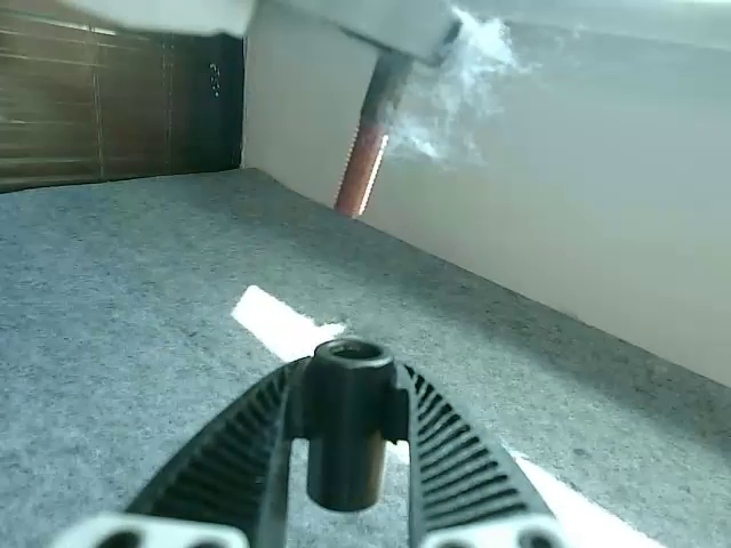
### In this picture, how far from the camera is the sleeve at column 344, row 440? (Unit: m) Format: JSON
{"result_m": 0.115}

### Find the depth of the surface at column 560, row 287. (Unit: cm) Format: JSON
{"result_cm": 49.0}

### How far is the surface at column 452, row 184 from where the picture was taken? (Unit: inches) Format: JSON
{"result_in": 21.2}

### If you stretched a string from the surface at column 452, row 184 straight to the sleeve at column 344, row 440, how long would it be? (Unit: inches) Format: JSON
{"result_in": 17.8}

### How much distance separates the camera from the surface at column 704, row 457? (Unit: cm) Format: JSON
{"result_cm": 33.4}

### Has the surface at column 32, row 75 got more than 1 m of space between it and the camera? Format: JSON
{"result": false}

